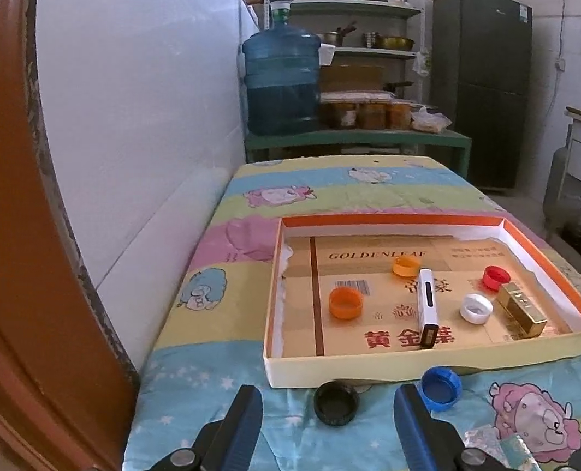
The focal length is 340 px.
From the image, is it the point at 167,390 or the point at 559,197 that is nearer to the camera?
the point at 167,390

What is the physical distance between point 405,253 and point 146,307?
0.289 m

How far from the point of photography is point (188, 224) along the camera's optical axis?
45.1 centimetres

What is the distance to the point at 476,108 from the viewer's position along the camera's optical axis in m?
1.844

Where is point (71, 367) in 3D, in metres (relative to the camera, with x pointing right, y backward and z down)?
(-0.149, -0.176, 0.077)

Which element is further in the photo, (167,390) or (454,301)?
(454,301)

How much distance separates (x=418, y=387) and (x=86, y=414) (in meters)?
0.239

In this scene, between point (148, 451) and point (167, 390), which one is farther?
point (167, 390)

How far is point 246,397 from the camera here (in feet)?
0.339

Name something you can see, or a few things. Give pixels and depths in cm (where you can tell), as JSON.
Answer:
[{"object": "blue water jug", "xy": [281, 80]}, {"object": "black bottle cap", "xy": [336, 403], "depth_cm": 19.8}, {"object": "gold box", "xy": [521, 308], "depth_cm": 24.8}, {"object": "blue bottle cap", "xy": [439, 388], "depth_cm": 20.0}, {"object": "orange bottle cap", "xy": [345, 302], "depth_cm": 29.2}, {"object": "white bottle cap", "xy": [475, 308], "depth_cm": 27.4}]

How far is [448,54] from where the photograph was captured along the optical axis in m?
1.776

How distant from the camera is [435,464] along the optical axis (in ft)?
0.204

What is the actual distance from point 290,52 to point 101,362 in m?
1.081

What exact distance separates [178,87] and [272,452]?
0.464 m

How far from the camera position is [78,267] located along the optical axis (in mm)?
204

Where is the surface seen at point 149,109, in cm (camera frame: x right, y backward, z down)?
(-15.9, -33.8, -14.8)

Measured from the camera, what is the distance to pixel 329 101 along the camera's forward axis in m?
1.136

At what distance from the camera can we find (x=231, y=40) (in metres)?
0.875
